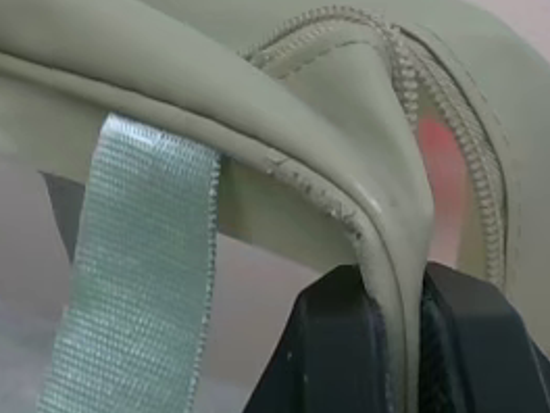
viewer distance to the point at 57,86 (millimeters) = 114
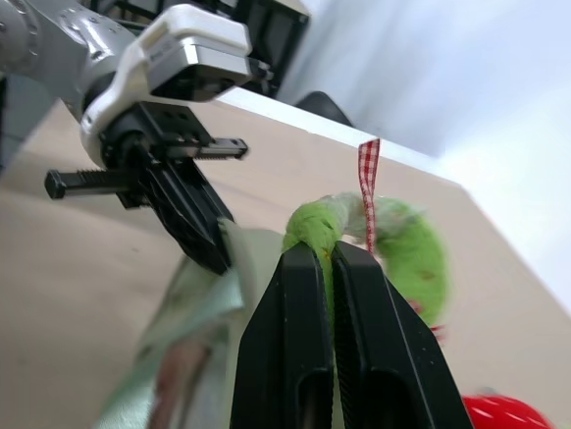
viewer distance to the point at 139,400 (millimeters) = 181
